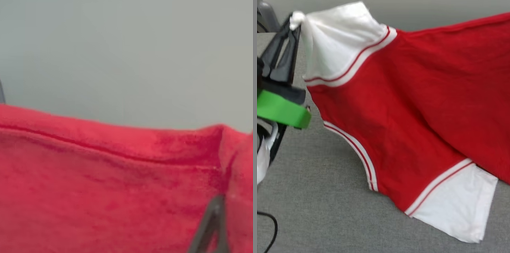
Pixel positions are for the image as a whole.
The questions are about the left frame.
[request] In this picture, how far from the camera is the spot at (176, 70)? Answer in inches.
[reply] 20.0 in
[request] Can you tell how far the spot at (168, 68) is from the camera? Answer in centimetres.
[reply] 51.6 cm
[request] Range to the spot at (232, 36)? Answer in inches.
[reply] 16.9 in
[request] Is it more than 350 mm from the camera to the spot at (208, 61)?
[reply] Yes
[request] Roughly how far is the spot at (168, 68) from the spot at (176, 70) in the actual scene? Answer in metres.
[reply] 0.014 m
